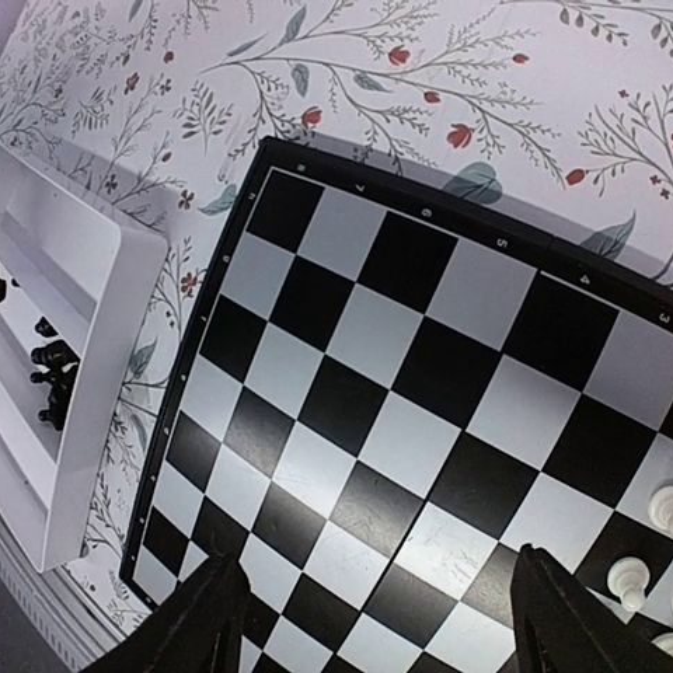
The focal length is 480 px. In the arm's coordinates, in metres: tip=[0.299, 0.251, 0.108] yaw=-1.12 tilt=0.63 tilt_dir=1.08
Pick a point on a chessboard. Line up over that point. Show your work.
Chessboard: pixel (421, 386)
Spot straight below the gripper: (464, 484)
Gap right in the image ~ -0.016 m
Gap up in the image ~ 0.038 m
Image right, in the arm's axes = (cos(yaw), sin(yaw)) = (cos(-1.12), sin(-1.12)) = (0.436, -0.900)
Image up, in the arm's axes = (-sin(yaw), cos(yaw)) = (0.900, 0.436)
Move = gap right * image right + gap up * image up = -0.016 * (0.436, -0.900) + 0.038 * (0.900, 0.436) = (0.027, 0.031) m
Goal = tip + move = (0.299, 0.251) + (0.027, 0.031) = (0.326, 0.282) m
Distance to move = sqrt(0.027**2 + 0.031**2) = 0.041 m
Lined up to begin with (within 0.02 m)? 0.041 >= 0.02, so no
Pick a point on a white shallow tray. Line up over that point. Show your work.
White shallow tray: pixel (84, 265)
Spot straight below the gripper: (464, 484)
Gap right in the image ~ -0.257 m
Gap up in the image ~ 0.117 m
Image right, in the arm's axes = (cos(yaw), sin(yaw)) = (cos(-1.12), sin(-1.12)) = (0.436, -0.900)
Image up, in the arm's axes = (-sin(yaw), cos(yaw)) = (0.900, 0.436)
Move = gap right * image right + gap up * image up = -0.257 * (0.436, -0.900) + 0.117 * (0.900, 0.436) = (-0.007, 0.282) m
Goal = tip + move = (0.299, 0.251) + (-0.007, 0.282) = (0.292, 0.533) m
Distance to move = sqrt((-0.007)**2 + 0.282**2) = 0.282 m
Lined up to begin with (within 0.02 m)? 0.282 >= 0.02, so no
